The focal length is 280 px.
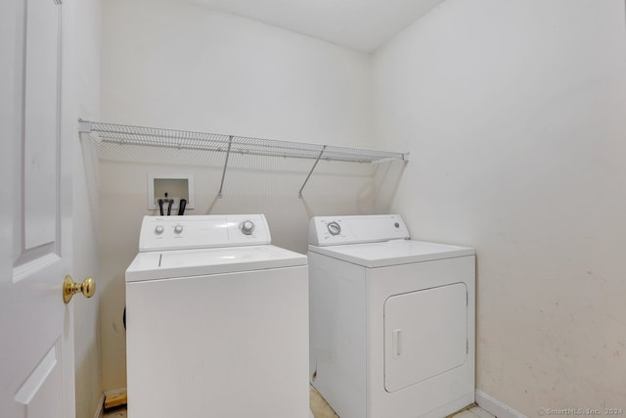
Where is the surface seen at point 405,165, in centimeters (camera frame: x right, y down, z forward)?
(74, -34, 223)

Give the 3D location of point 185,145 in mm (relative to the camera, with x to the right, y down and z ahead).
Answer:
(-856, -426, 1868)

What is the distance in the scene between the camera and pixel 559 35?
4.38ft

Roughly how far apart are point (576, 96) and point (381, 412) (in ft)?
5.79

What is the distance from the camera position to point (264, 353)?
1.16m

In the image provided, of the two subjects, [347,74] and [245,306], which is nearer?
[245,306]

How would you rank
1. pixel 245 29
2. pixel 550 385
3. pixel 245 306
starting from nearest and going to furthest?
1. pixel 245 306
2. pixel 550 385
3. pixel 245 29

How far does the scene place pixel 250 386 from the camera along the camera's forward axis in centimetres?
114

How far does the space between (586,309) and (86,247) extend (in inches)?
95.0

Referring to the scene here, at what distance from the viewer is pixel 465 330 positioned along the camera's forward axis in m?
1.65

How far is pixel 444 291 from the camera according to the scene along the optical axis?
1.56m

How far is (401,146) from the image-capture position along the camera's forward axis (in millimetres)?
2271

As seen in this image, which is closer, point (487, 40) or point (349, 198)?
point (487, 40)

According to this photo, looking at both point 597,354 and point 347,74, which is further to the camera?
point 347,74

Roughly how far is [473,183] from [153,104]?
2104mm

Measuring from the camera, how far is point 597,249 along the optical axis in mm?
1231

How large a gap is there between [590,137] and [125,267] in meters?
2.56

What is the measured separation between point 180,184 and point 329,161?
3.84ft

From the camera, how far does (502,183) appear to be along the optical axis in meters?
1.58

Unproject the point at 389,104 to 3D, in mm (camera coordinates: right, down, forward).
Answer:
(656, -894, 2379)

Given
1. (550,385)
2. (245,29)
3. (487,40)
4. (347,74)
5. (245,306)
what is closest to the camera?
(245,306)

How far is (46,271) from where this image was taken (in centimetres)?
60

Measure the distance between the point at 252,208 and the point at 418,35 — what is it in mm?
1796
